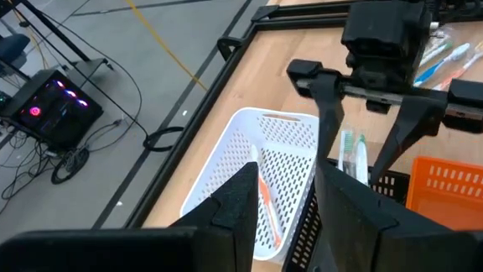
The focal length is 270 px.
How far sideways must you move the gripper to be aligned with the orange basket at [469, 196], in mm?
right by 239 millimeters

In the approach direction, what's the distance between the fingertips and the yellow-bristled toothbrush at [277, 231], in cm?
about 20.3 centimeters

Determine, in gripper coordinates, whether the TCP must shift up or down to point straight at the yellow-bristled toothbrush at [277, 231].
down

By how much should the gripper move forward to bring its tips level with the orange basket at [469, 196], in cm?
about 17.6 centimeters

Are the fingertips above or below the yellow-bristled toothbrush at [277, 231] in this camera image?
above

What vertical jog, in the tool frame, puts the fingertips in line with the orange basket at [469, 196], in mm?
down by 135 millimeters

